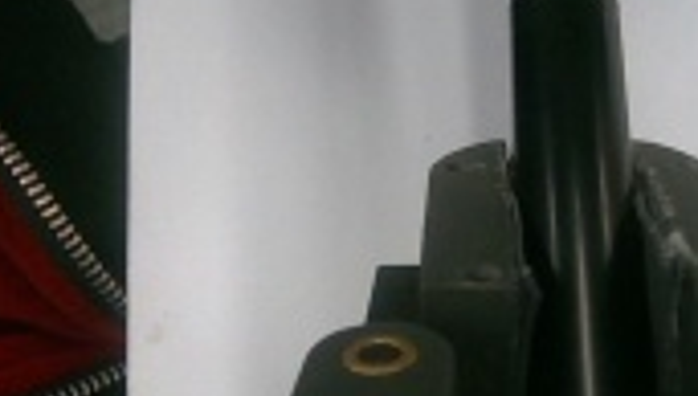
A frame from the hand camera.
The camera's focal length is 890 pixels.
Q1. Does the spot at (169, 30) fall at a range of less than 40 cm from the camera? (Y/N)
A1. Y

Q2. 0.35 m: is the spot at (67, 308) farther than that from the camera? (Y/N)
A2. N

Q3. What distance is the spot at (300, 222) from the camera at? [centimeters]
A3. 18.4 cm

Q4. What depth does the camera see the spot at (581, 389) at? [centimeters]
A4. 8.4 cm

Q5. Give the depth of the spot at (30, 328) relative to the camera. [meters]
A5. 0.201 m

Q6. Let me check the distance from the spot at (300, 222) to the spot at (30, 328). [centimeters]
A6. 6.4 cm

